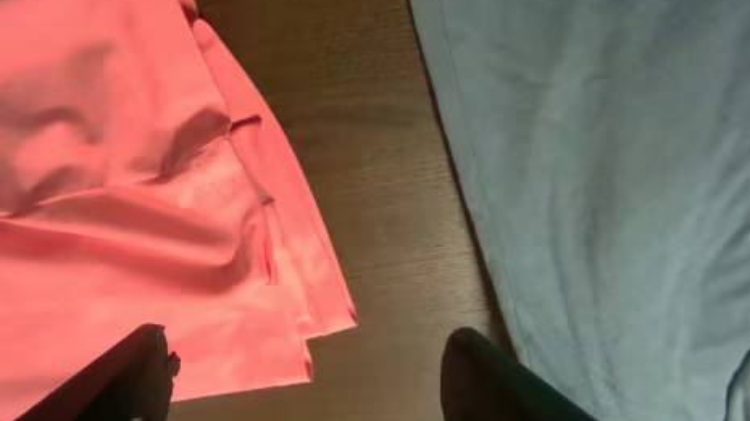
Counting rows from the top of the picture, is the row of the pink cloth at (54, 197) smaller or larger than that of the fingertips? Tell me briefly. The row number is smaller for the pink cloth at (54, 197).
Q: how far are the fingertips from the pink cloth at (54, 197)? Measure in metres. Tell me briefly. Close to 0.195 m.
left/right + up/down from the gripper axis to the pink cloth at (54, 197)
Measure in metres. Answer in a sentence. Move the gripper 0.120 m to the left and 0.048 m down.
